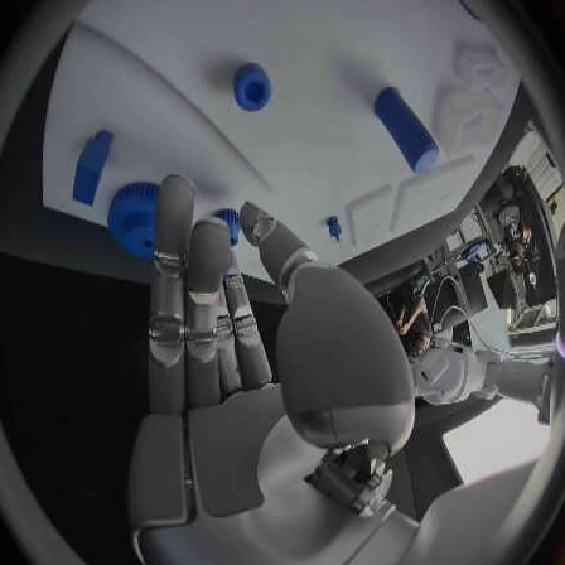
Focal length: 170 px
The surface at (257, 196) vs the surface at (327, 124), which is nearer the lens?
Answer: The surface at (327, 124).
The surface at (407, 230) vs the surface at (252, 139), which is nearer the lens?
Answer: The surface at (252, 139).
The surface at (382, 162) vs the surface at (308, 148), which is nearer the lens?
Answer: The surface at (308, 148).
